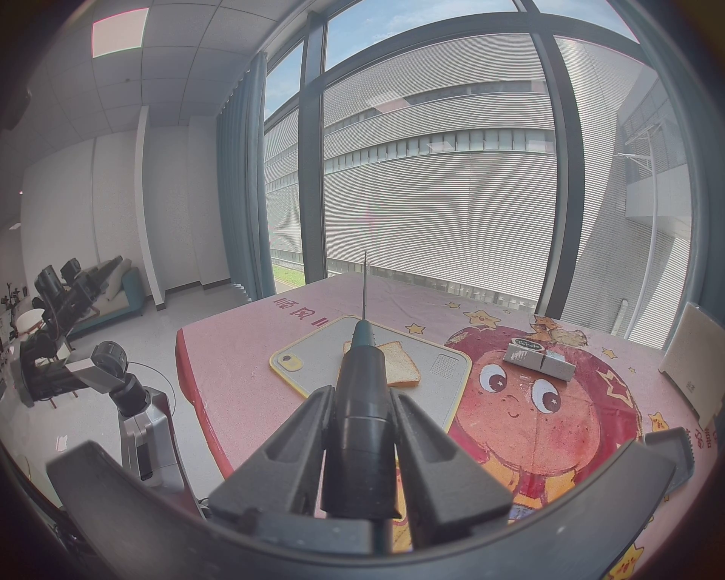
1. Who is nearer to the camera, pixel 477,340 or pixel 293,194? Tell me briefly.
Should be pixel 477,340.
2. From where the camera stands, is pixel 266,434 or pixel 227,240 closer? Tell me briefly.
I'd say pixel 266,434.
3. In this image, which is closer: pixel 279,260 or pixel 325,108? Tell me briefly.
Should be pixel 325,108.
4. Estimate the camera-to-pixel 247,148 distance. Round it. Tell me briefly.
I'd say 132 centimetres.
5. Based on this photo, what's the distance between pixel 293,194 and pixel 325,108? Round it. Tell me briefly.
72 centimetres or so.
